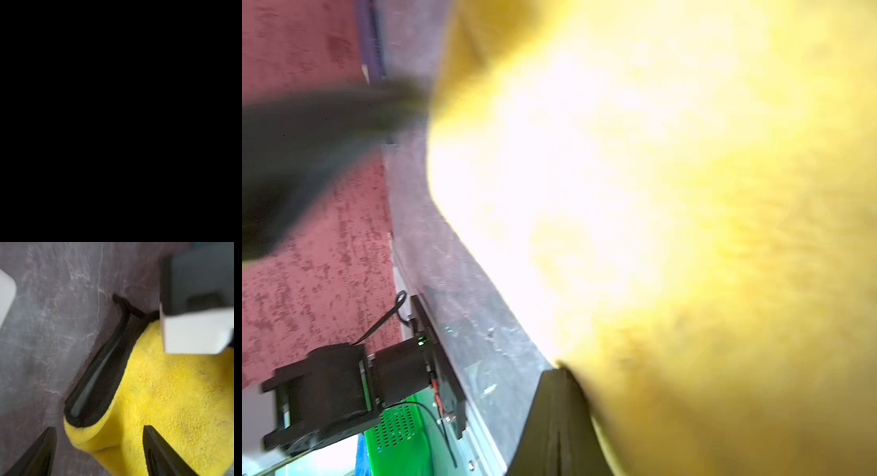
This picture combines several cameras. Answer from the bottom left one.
Is the dishcloth at column 177, row 396 rightward of where the gripper currently is? (Y/N)
Y.
From the fingertips, how far forward (along the gripper axis) is the dishcloth at column 177, row 396 in inches?
1.4 inches.
